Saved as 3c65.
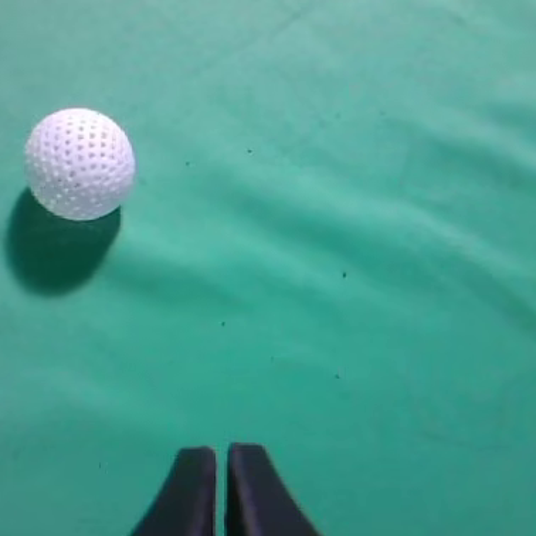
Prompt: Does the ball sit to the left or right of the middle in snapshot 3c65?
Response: Left.

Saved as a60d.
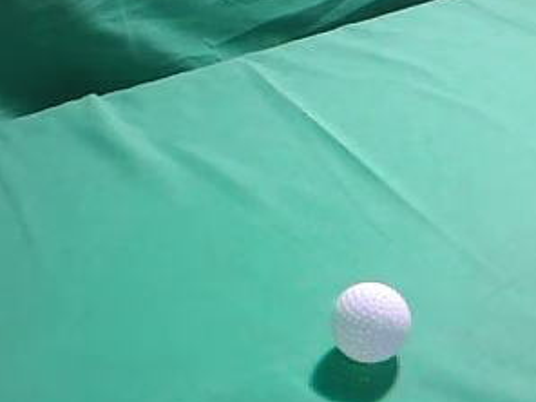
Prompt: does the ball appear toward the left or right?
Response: Right.

